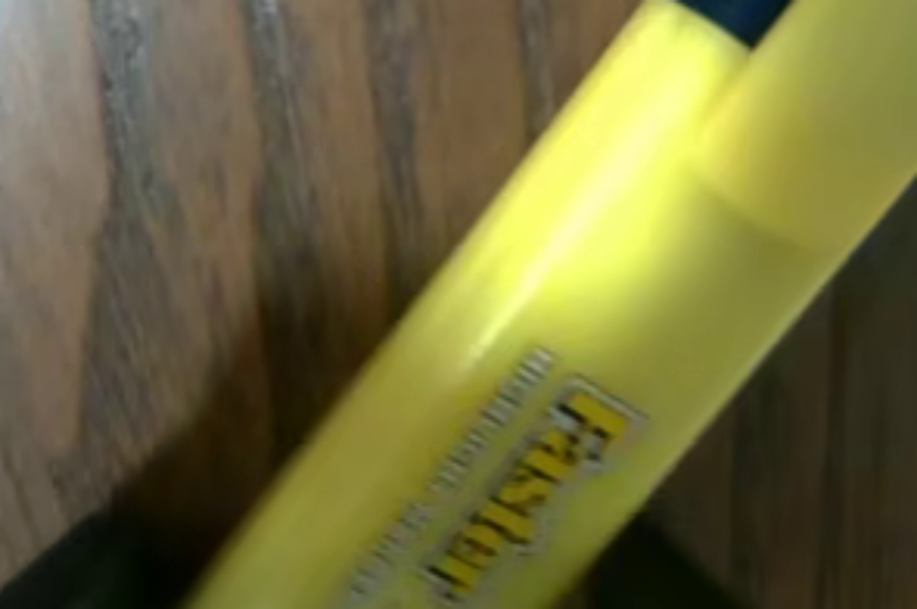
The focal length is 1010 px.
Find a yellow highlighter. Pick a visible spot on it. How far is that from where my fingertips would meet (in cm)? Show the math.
Where the fingertips would meet: at (350, 566), depth ≈ 9.5 cm
Yellow highlighter: at (728, 156), depth ≈ 7.4 cm
Ahead = object depth - fingertip depth = 7.4 - 9.5 = -2.1 cm
Right of the fingertips ≈ 2.8 cm
Down from the fingertips ≈ -3.8 cm
Total distance = √(ahead² + right² + down²) = √((-2.1)² + 2.8² + (-3.8)²) = 5.2 cm
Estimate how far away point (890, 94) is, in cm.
7.4
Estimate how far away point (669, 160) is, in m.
0.075
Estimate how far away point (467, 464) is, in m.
0.079
